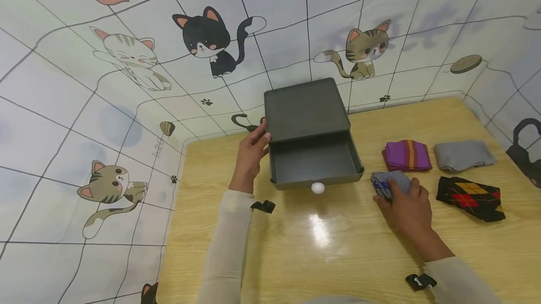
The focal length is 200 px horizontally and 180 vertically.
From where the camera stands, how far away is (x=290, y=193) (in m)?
0.622

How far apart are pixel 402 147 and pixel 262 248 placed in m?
0.510

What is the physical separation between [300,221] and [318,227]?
0.051m

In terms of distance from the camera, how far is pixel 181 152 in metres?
0.776

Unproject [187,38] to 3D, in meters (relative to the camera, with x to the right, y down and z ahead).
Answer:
(-0.174, -0.278, 0.440)

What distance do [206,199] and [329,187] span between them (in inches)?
15.79

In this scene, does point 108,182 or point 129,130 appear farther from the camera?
point 129,130

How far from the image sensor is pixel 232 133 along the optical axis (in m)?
0.796

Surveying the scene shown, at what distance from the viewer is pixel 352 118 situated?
0.746 metres

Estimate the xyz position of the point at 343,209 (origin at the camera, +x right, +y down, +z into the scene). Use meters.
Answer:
(0.212, 0.176, 0.556)

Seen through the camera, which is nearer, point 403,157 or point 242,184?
point 242,184

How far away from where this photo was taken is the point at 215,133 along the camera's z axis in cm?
79.7

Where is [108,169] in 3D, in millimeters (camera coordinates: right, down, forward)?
(-380, 43, 480)

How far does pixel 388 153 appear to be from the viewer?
0.581m

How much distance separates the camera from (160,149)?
26.31 inches

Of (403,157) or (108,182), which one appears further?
(403,157)

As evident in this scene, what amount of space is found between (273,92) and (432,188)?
52.1 cm

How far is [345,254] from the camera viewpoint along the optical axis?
50.2 cm

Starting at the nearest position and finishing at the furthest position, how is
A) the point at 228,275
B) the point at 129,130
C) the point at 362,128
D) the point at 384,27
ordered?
the point at 228,275, the point at 384,27, the point at 129,130, the point at 362,128

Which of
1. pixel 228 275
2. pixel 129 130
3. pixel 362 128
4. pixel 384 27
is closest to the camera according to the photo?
pixel 228 275

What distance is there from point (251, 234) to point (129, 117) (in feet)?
1.660

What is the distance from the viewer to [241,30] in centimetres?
43.5

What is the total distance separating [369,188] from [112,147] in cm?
69.5
